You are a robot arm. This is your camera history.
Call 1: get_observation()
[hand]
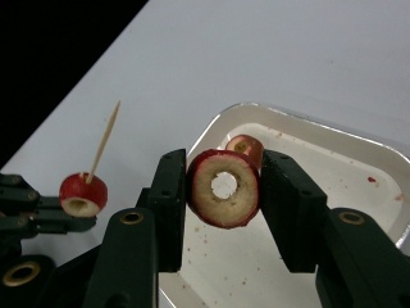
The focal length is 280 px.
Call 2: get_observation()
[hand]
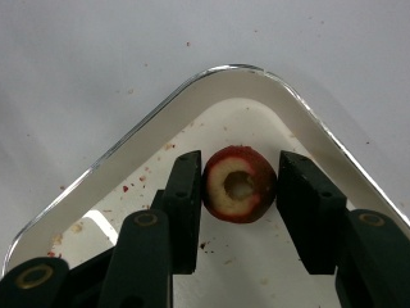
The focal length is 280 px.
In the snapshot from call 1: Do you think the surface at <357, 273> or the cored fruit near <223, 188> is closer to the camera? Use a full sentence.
Checking the surface at <357, 273> against the cored fruit near <223, 188>, the one with less depth is the surface at <357, 273>.
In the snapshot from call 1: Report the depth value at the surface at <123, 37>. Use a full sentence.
The estimated depth of the surface at <123, 37> from the camera is 462 millimeters.
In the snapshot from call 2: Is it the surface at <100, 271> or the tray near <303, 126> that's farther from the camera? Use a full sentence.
Comparing the tray near <303, 126> and the surface at <100, 271>, the more distant object is the tray near <303, 126>.
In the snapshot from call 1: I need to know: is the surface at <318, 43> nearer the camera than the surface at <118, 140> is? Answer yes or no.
Yes
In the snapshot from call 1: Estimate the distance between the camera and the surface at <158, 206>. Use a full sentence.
Seen from the camera, the surface at <158, 206> lies at a depth of 72 millimeters.
